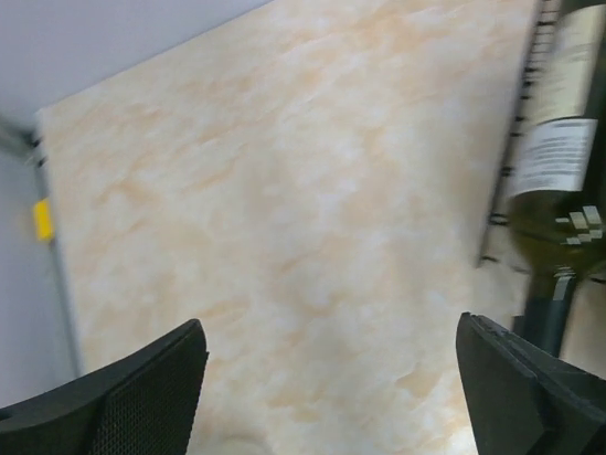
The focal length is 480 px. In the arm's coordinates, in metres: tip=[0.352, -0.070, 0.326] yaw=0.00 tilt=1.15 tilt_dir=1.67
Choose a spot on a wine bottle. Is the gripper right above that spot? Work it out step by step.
Wine bottle: at (571, 188)
Going straight down, the gripper lands at: (405, 373)
Error right in the image ≈ 0.109 m
Error up in the image ≈ 0.091 m
Image right, in the arm's axes = (cos(yaw), sin(yaw)) = (cos(0.00), sin(0.00)) = (1.000, 0.000)
Image up, in the arm's axes = (-sin(yaw), cos(yaw)) = (0.000, 1.000)
Move = error right × image right + error up × image up = 0.109 × (1.000, 0.000) + 0.091 × (0.000, 1.000) = (0.109, 0.091) m
New position = tip + move = (0.352, -0.070) + (0.109, 0.091) = (0.461, 0.021) m
Length of the move = √(0.109² + 0.091²) = 0.142 m
Lined up (within 0.02 m)? 0.142 ≥ 0.02, so no
